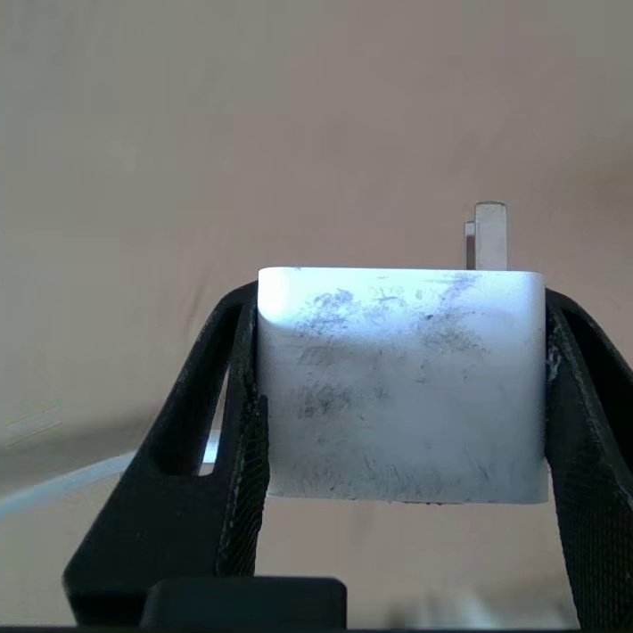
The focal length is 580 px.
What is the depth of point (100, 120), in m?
0.183
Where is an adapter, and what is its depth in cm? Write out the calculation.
Pixel: (401, 382)
Edge pixels: (258, 357), (544, 353)
Apparent size = √((544 - 258)² + (357 - 353)²) = 286 px
Actual size ≈ 5.6 cm
Distance = focal length · actual size / apparent size = 580 · 5.6 / 286 = 11.4 cm
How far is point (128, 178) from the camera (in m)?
0.191
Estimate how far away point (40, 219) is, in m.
0.185
